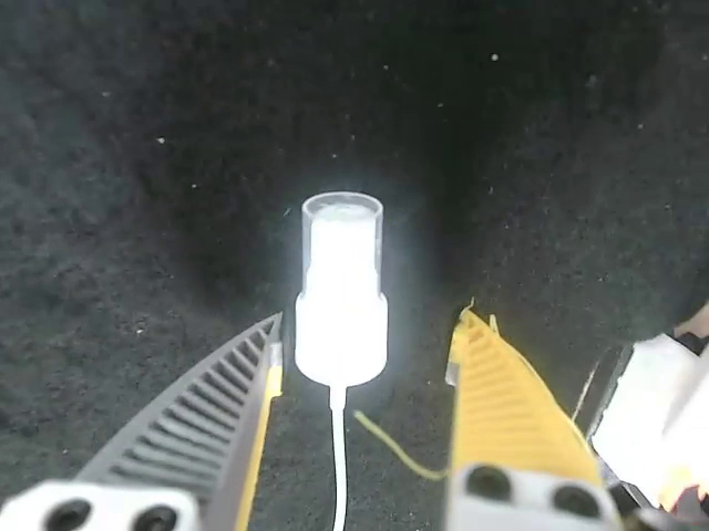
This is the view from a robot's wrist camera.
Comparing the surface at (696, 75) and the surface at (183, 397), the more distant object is the surface at (696, 75).
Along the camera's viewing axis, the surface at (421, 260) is 0.14 m out.
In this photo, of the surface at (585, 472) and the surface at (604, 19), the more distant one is the surface at (604, 19).
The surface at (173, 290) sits 0.12 m from the camera.
